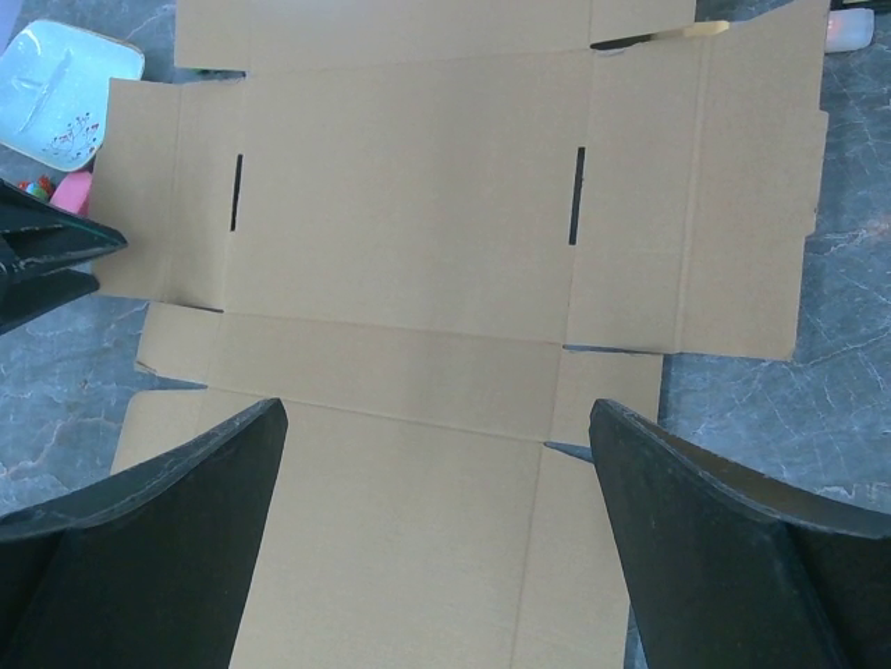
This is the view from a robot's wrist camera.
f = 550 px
Question: How far must the arm move sideways so the gripper is aligned with the box at <409, 233>?
Answer: Left: 0.8 in.

Question: Tell me the along-axis distance from the gripper's tips to the box at <409, 233>.
Answer: 8.7 in.

